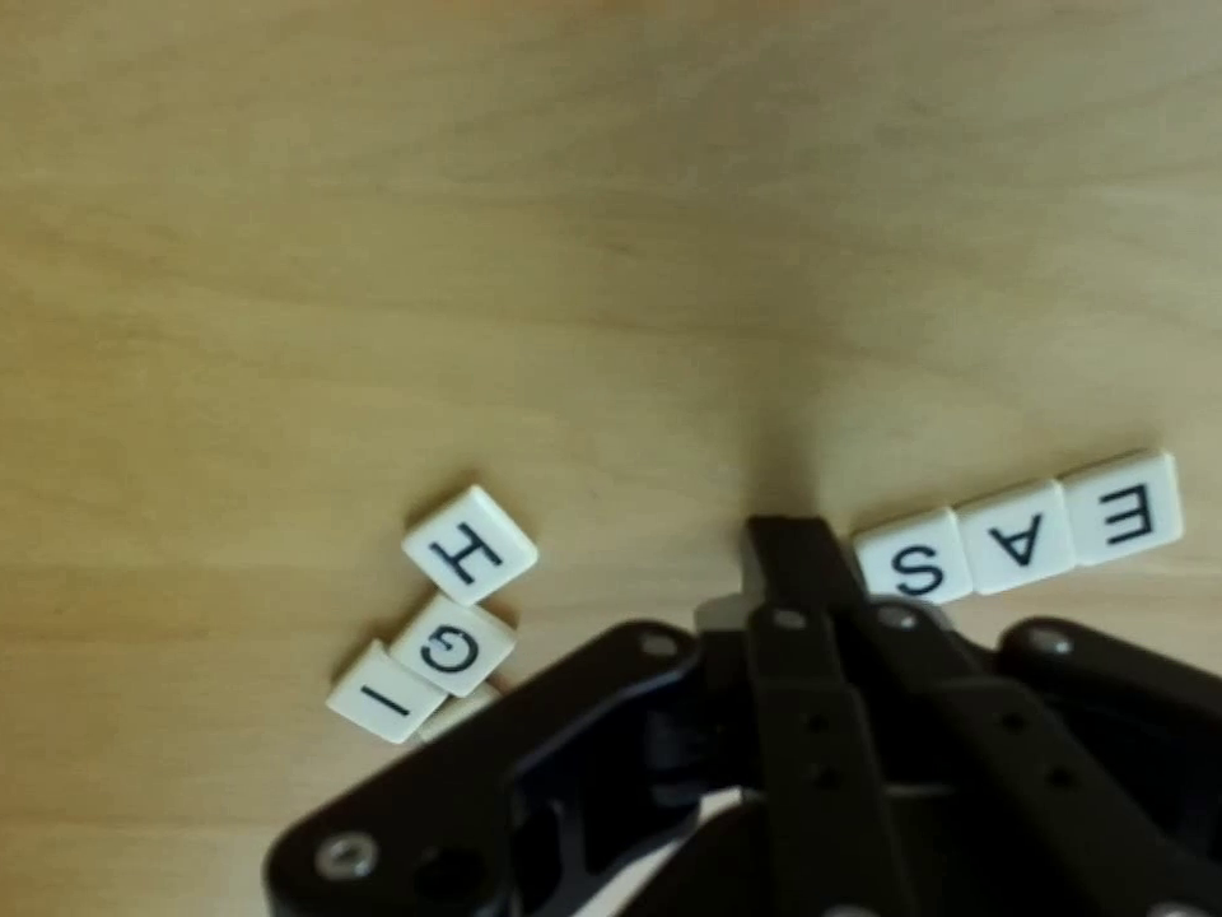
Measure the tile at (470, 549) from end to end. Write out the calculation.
Real span ≈ 1.9 cm
Endpoints: (437, 511), (503, 587)
Span in the image = sqrt((503 - 437)^2 + (587 - 511)^2) = 101 px
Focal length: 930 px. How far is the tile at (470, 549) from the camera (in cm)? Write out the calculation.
Distance from the camera = focal length * real span / span in the image = 930 * 1.9 / 101 = 17.5 cm
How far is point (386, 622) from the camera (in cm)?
18.4
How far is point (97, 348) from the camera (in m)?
0.156
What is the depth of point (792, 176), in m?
0.143
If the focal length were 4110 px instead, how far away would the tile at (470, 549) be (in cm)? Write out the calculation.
Distance from the camera = focal length * real span / span in the image = 4110 * 1.9 / 101 = 77.3 cm
